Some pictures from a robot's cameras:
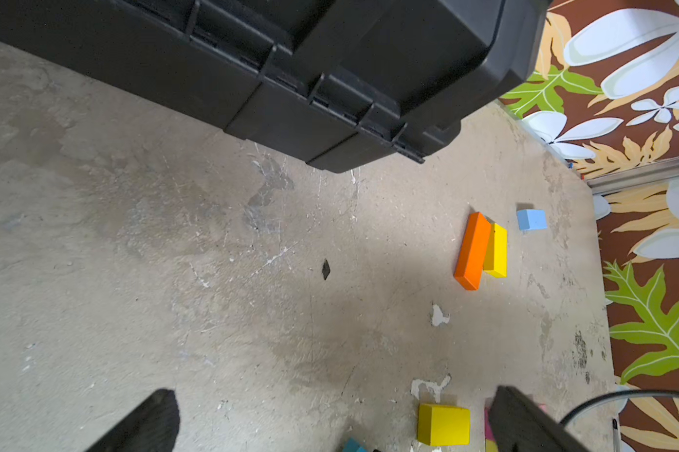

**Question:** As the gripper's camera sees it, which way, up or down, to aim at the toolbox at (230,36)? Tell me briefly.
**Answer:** Up, in its own frame.

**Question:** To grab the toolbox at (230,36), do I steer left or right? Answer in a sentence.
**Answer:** I'd say left.

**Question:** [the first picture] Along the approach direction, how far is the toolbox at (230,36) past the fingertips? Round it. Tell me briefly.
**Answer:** Around 9 cm to go.

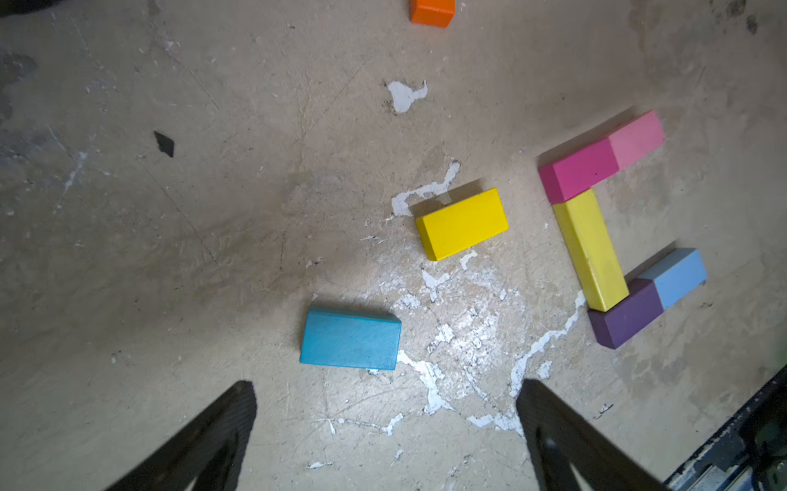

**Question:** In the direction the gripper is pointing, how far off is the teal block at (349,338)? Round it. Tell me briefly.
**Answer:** About 6 cm.

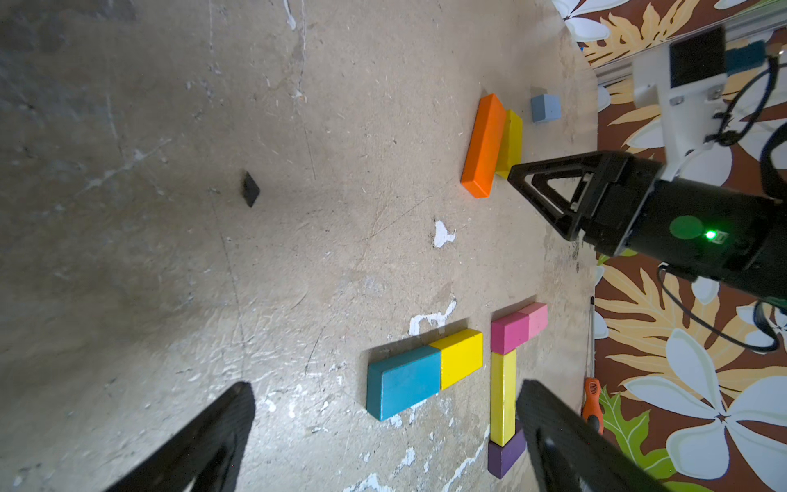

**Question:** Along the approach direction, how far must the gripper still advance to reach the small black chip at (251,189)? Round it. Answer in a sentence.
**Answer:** That'd be 7 cm.

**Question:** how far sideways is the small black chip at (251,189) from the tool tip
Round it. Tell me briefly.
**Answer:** Just about 7 cm to the left.

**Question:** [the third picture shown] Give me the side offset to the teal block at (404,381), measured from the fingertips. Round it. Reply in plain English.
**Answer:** Roughly 1 cm to the right for the teal block at (404,381).

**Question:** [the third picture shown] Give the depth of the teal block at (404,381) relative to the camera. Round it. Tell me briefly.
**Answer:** Maybe 18 cm.

